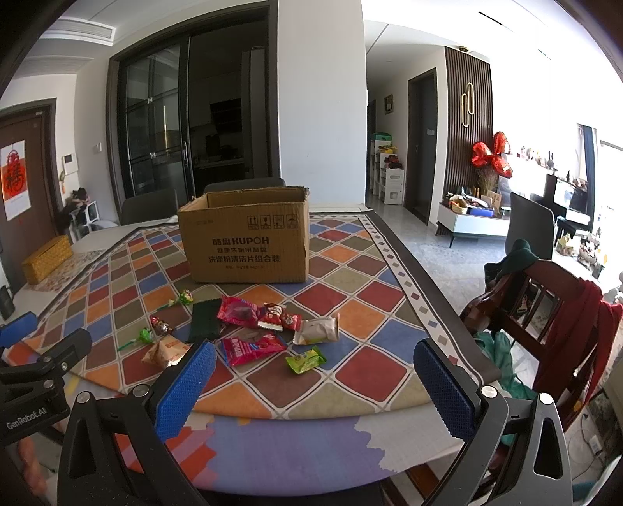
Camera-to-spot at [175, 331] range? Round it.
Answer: roughly 13 inches
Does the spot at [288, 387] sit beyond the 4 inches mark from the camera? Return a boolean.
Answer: true
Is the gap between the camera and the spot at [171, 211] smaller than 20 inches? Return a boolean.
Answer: false
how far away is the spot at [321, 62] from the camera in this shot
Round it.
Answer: roughly 46 inches
